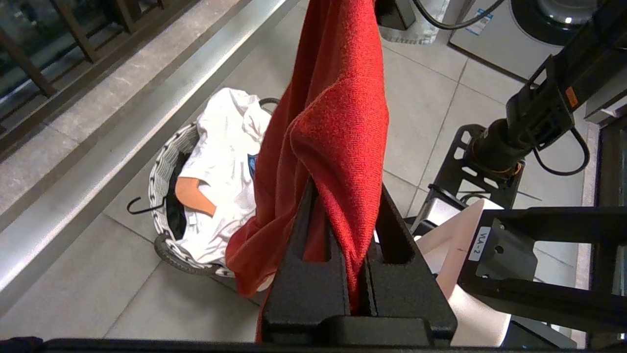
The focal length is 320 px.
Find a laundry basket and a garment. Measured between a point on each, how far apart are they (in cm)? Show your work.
Laundry basket: at (181, 142), depth ≈ 74.2 cm
Garment: at (233, 119), depth ≈ 74.4 cm
Gap in the image plane ≈ 13.3 cm
Depth gap = 74.4 - 74.2 = 0.2 cm
Total distance = √(gap in the image plane² + depth gap²) = √(13.3² + 0.2²) = 13.3 cm
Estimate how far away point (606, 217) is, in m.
0.253
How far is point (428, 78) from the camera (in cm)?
143.0
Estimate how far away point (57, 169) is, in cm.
72.5
